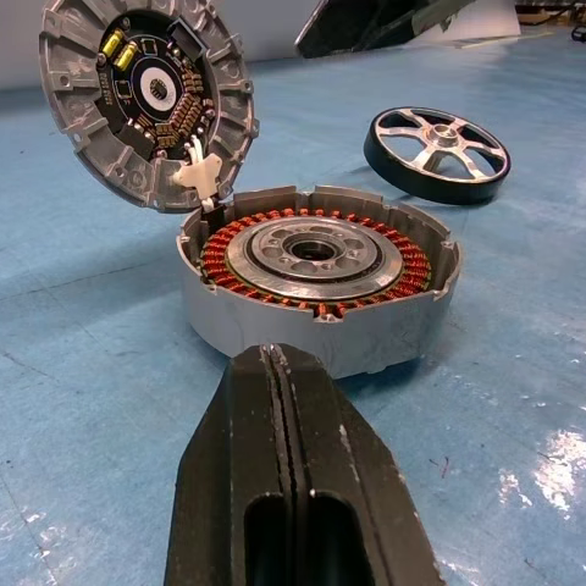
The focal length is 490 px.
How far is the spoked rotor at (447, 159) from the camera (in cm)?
27.0
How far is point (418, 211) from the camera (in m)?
0.179
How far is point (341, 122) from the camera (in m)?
0.405
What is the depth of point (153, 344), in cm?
17.1
